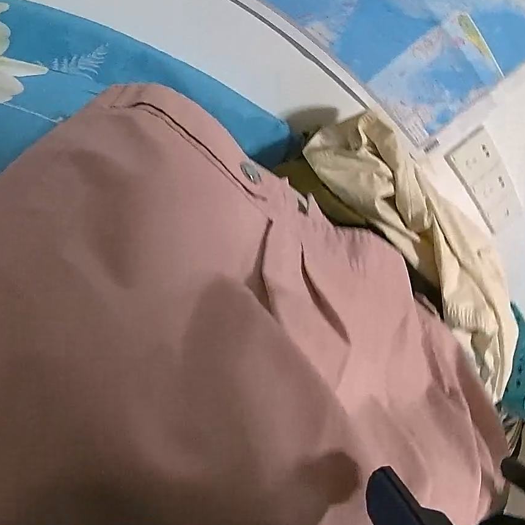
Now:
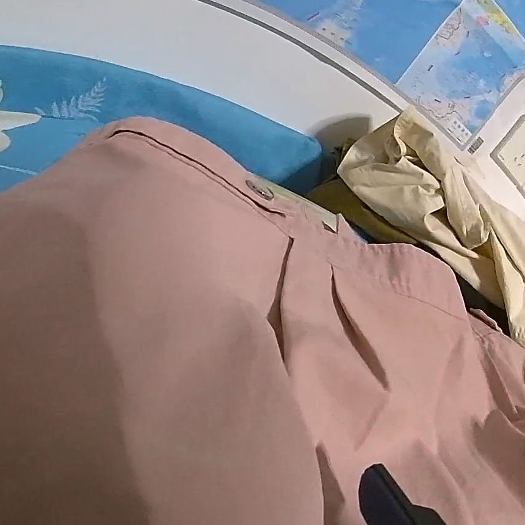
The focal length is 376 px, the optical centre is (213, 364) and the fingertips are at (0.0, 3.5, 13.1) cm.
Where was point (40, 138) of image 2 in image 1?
[50, 88]
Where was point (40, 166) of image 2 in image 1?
[53, 115]
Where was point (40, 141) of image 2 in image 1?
[50, 91]
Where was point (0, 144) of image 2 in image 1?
[14, 89]
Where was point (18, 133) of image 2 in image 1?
[29, 81]
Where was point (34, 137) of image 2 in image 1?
[44, 86]
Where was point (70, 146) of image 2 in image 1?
[78, 101]
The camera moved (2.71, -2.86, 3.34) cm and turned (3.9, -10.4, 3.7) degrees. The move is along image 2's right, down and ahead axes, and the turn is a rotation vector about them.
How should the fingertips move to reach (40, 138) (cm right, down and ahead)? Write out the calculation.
Match in image 1: (50, 88)
Lens distortion: too large to triangulate
Depth ≈ 22.0 cm
Right of the camera ≈ -12.8 cm
Down from the camera ≈ -16.7 cm
Offset = (right, down, depth) - fingertips = (-12.8, -16.7, 22.0) - (0.0, 3.5, 13.1) = (-12.8, -20.2, 8.9) cm
Would closing now pinch that exact spot? no
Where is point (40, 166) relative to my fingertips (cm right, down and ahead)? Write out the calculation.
Match in image 1: (53, 115)
Lens distortion: too large to triangulate
Depth ≈ 20.2 cm
Right of the camera ≈ -11.3 cm
Down from the camera ≈ -12.9 cm
Offset = (right, down, depth) - fingertips = (-11.3, -12.9, 20.2) - (0.0, 3.5, 13.1) = (-11.3, -16.4, 7.1) cm
Would closing now pinch that exact spot? no
